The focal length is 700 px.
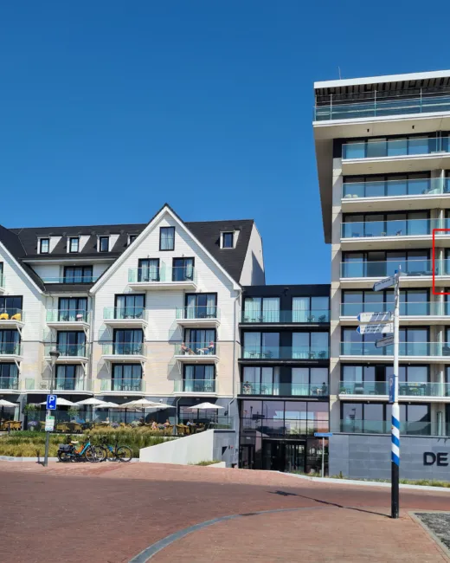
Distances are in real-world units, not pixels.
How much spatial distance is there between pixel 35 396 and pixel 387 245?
82.2 feet

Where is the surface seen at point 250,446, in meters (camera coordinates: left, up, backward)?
(-1.63, -10.56, -44.97)

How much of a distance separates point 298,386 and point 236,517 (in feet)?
92.8

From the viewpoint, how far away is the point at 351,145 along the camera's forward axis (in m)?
42.1

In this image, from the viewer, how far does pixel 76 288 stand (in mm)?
49000

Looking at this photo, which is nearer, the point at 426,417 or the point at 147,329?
the point at 426,417

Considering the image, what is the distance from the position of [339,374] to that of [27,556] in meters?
31.8

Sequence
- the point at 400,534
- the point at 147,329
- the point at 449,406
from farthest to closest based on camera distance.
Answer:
the point at 147,329
the point at 449,406
the point at 400,534

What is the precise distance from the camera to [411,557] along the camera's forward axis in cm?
1152

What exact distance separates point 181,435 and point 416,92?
23876mm

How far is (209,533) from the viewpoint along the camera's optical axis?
13102 mm

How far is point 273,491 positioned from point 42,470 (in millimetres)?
8944

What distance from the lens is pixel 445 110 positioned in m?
39.9

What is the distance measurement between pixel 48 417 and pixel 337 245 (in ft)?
70.0

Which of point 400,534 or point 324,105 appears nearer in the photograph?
point 400,534

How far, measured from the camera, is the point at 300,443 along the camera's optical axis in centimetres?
4366

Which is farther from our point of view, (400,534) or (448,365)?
(448,365)

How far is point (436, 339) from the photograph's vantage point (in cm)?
4031

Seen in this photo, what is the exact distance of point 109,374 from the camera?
153 ft

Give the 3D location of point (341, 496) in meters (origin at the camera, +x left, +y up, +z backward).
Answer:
(-3.61, -6.66, -21.75)

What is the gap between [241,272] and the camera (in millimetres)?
47031

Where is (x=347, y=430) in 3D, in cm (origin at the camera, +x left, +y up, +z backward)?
(-681, -825, -3903)

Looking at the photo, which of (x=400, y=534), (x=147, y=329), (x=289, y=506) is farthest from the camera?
(x=147, y=329)
